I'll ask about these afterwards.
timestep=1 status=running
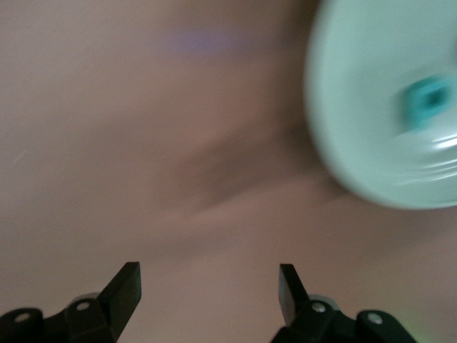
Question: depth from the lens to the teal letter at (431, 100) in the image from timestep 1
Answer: 6.6 inches

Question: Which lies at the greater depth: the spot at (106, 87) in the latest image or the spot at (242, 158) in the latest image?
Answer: the spot at (242, 158) in the latest image

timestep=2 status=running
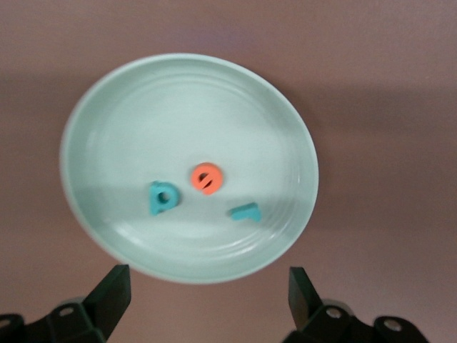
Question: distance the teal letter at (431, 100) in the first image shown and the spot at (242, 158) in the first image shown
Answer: 4.8 inches

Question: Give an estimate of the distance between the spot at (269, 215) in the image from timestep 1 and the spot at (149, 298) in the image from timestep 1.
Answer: 5.9 inches

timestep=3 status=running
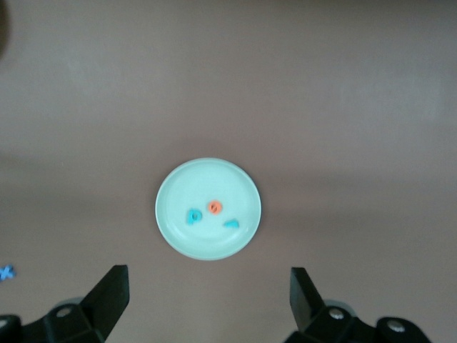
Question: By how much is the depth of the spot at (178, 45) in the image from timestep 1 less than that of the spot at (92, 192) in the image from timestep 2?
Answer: 3.1 inches

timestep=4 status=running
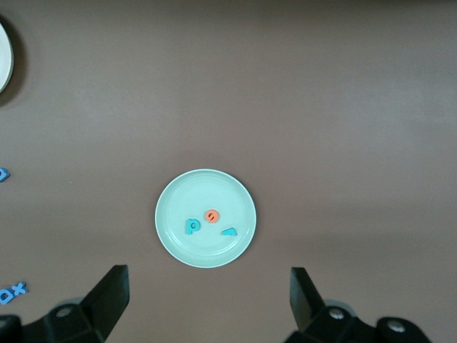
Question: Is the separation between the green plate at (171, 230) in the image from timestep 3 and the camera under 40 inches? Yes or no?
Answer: yes

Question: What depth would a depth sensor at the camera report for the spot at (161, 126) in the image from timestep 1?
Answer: 7.1 inches

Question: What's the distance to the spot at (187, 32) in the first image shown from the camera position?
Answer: 6.0 inches

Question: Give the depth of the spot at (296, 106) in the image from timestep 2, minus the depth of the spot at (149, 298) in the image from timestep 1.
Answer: -2.2 inches

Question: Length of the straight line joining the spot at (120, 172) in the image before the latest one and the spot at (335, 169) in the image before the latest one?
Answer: 16.4 inches

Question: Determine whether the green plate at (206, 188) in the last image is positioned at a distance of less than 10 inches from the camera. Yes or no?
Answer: no

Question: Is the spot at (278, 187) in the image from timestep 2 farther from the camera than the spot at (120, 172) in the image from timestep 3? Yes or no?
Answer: no

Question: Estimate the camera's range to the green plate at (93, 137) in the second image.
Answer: 8.4 inches

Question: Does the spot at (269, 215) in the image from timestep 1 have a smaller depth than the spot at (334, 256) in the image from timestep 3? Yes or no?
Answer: yes

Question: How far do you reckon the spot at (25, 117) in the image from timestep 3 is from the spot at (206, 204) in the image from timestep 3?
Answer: 14.6 inches

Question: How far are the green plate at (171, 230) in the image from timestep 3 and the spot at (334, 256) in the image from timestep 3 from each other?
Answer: 13.4 inches

